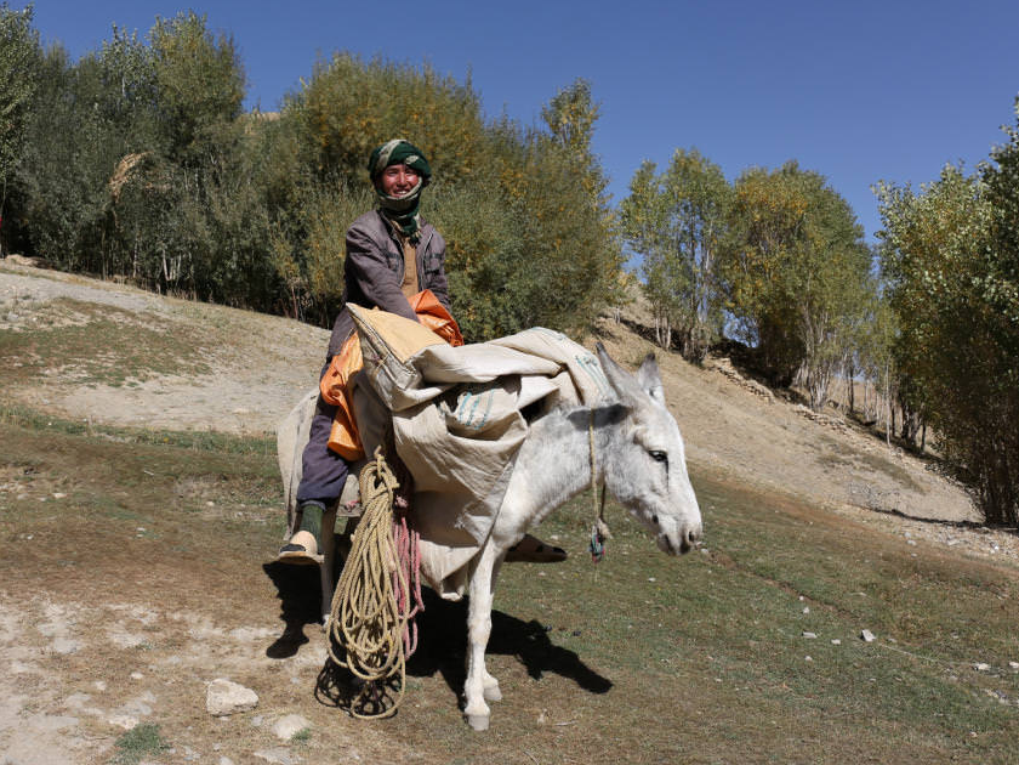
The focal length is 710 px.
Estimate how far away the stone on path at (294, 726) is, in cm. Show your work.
Opposite edges: (274, 735), (307, 719)
Real size ≈ 19.4 cm
Size in pixels = √((307 - 274)² + (735 - 719)²) = 37 px
Depth = focal length × real size / size in pixels = 710 × 19.4 / 37 = 372.3 cm
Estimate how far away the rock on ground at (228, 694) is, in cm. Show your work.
Opposite edges: (205, 697), (258, 697)
Real size ≈ 28.9 cm
Size in pixels = 258 - 205 = 53 px
Depth = focal length × real size / size in pixels = 710 × 28.9 / 53 = 387.2 cm
